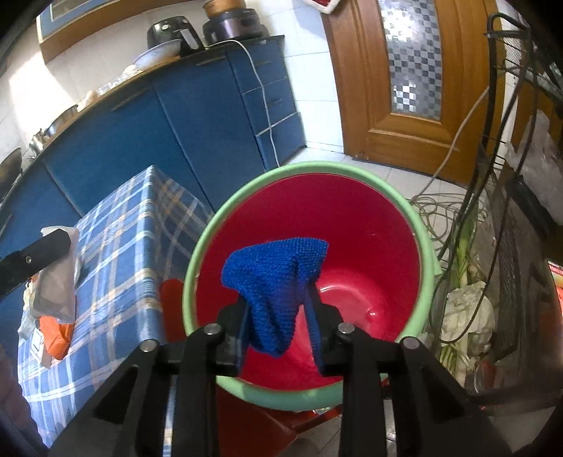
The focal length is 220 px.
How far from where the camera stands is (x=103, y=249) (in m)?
0.241

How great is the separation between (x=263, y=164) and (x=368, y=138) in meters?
0.600

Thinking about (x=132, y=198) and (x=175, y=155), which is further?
(x=175, y=155)

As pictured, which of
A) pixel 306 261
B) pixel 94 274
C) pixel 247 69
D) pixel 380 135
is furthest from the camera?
pixel 380 135

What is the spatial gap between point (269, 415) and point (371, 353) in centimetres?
29.5

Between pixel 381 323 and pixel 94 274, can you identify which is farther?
pixel 381 323

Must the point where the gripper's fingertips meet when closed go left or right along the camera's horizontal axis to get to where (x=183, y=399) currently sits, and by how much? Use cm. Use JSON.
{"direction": "left", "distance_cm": 2.8}

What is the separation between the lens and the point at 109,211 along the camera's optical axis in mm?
323

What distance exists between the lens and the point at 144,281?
0.177 metres

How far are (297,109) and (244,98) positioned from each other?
44.2 centimetres

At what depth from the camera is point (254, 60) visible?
2.666 ft

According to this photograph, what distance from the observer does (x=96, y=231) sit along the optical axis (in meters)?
0.289

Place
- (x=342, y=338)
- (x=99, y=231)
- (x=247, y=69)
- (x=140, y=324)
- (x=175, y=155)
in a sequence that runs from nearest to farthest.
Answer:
(x=342, y=338), (x=140, y=324), (x=99, y=231), (x=175, y=155), (x=247, y=69)

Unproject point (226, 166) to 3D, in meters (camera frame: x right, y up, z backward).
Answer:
(-0.250, 0.313, -0.967)

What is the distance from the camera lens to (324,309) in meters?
0.090

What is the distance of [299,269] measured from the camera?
0.114 m

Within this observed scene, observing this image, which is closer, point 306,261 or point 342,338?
point 342,338

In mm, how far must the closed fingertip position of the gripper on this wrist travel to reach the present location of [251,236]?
174

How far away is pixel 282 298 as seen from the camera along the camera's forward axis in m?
0.104

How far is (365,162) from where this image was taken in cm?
113.8

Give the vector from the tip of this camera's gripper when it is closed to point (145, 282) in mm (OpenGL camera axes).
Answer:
(-130, -11, -47)

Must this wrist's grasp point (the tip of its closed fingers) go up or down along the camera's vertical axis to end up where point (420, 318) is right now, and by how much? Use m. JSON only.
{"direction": "down", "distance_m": 0.020}

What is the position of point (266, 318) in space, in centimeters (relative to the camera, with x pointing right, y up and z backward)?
(-0.6, -4.0, -9.6)

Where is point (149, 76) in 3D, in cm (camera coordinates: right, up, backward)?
(-46.1, 55.5, -51.3)

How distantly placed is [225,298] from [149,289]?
110 mm

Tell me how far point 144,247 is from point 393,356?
0.818 ft
